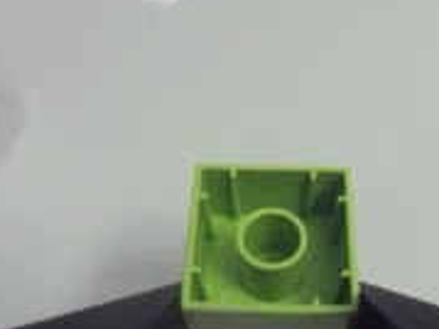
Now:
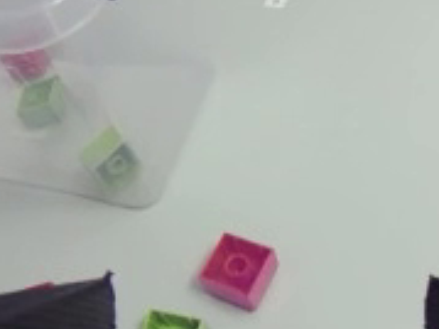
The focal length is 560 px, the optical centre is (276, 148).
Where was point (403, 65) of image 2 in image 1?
[385, 150]
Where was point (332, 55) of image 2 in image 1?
[248, 110]
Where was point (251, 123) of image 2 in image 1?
[66, 247]
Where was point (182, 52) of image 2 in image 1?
out of view
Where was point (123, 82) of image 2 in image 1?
out of view
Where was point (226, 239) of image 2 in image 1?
out of view
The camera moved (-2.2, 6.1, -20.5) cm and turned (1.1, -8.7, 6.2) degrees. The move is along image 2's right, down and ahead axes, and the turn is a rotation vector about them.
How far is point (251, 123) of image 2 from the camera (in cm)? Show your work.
Same point in image 1: (66, 247)
Lens distortion: too large to triangulate
Estimated depth ≈ 39.2 cm
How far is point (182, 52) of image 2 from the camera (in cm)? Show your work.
Same point in image 1: out of view, so can't triangulate
Estimated depth ≈ 45.4 cm
